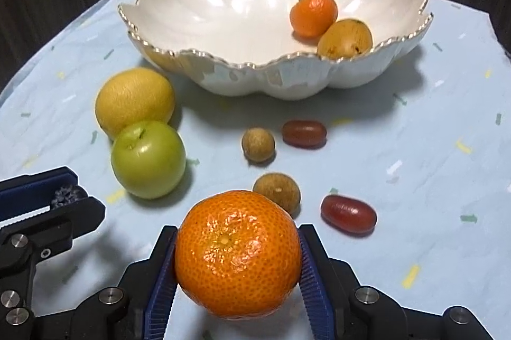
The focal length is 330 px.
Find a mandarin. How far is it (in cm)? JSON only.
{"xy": [237, 252], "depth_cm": 9.4}
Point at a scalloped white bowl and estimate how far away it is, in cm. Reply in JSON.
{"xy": [210, 21], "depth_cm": 34.0}
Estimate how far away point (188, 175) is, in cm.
21.7
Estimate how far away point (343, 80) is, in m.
0.212
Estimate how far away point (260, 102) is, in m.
0.254
